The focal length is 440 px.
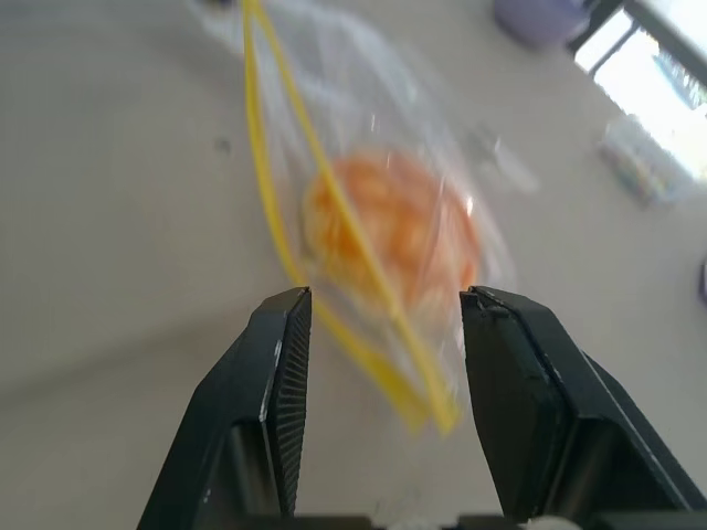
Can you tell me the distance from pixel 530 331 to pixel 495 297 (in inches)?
0.58

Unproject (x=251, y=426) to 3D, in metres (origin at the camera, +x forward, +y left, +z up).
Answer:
(0.060, 0.014, -0.022)

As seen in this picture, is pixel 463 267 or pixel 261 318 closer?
pixel 261 318

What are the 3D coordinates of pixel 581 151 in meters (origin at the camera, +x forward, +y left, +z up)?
(0.453, -0.245, 0.122)

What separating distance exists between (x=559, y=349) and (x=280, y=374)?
0.144 feet

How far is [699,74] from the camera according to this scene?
29.73 inches

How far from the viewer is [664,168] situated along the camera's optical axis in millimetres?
458

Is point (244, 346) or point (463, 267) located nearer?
point (244, 346)

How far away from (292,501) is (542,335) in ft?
0.166

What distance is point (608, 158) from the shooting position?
0.470 meters

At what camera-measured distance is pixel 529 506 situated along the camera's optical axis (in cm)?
6.6

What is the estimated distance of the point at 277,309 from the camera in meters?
0.081

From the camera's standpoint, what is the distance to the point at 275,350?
7.0 centimetres

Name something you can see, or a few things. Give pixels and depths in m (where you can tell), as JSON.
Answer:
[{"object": "clear plastic bag", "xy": [366, 133]}, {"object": "orange snack", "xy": [393, 231], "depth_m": 0.174}, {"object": "table", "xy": [98, 222]}]

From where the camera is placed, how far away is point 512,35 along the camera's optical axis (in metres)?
0.534

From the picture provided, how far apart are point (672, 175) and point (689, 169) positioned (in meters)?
0.020

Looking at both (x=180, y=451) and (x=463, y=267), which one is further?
(x=463, y=267)

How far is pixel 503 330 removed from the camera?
0.074 metres
